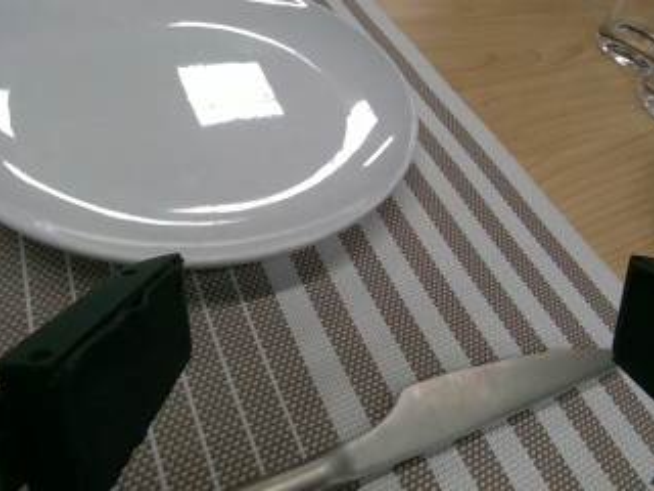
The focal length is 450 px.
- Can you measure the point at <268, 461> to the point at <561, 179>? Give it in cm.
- Around 20.3 centimeters.
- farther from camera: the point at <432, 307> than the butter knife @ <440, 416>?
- Yes.
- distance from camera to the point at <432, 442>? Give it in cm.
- 13.9 centimeters or so.
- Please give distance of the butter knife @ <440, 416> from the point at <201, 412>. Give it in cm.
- Around 7.6 centimeters.
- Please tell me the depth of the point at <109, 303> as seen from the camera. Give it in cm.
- Its depth is about 7.1 centimeters.
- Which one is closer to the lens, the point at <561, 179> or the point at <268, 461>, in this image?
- The point at <268, 461> is closest.
